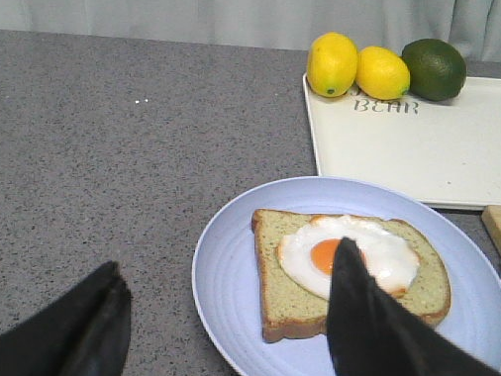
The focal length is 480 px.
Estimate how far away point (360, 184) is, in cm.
43.6
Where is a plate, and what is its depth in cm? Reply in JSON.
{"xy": [292, 371], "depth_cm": 32.4}
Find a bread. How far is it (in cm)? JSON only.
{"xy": [292, 312], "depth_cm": 33.4}
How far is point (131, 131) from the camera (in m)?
0.533
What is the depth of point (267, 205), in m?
0.423
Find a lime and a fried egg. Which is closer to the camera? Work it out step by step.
Lime: pixel (435, 63), depth ≈ 58.2 cm
Fried egg: pixel (305, 252), depth ≈ 36.5 cm
Comparison: 36.5 < 58.2
Closer to the camera: fried egg
